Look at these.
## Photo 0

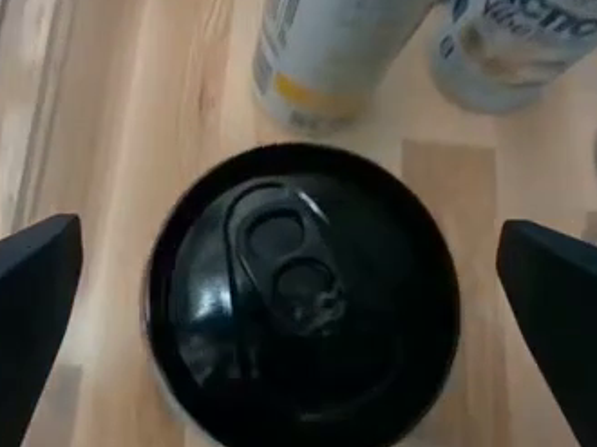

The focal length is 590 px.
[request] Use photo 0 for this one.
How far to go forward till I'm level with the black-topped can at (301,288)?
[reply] 0.006 m
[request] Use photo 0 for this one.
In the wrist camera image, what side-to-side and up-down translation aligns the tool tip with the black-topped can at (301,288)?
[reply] Right by 0.003 m; down by 0.013 m
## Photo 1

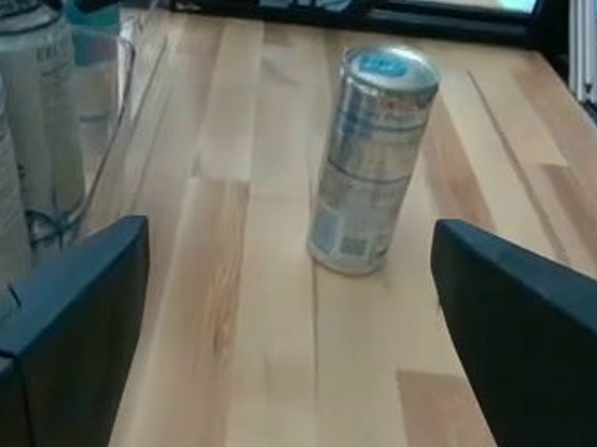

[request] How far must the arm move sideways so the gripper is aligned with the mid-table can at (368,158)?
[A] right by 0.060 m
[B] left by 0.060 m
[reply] A
